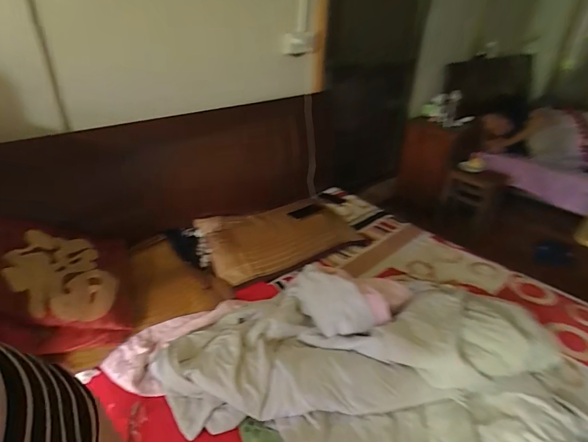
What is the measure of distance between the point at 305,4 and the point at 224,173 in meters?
1.539

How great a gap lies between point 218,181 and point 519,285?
1.293 meters

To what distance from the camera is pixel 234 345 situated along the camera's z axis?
95.2 centimetres

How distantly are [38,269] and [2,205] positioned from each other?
0.320 m

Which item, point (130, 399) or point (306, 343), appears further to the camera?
point (306, 343)

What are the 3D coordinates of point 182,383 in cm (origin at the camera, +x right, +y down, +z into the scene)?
(-27.9, 40.7, 89.0)

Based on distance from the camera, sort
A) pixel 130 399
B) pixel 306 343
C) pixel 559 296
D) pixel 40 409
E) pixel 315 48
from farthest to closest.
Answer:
pixel 315 48, pixel 559 296, pixel 306 343, pixel 130 399, pixel 40 409

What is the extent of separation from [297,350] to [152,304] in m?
0.465

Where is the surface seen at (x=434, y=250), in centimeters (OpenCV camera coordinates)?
(61.9, 13.1, 156.6)

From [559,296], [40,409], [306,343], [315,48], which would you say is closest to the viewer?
[40,409]

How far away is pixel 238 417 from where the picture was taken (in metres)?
0.846

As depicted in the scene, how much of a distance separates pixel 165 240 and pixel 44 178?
420 mm

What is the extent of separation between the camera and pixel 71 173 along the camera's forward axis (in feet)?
3.703

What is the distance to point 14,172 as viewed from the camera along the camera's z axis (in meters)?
1.032

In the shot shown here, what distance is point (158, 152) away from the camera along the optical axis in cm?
135.6

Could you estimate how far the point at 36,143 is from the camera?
107.4 centimetres

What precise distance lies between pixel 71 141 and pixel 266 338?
34.08 inches

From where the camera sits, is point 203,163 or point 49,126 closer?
point 49,126

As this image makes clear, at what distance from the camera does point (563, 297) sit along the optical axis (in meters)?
1.348

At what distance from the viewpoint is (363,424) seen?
842mm

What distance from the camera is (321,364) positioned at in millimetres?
936

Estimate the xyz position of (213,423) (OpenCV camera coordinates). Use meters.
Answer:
(-0.189, 0.476, 0.838)

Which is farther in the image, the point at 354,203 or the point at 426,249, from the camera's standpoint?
the point at 354,203
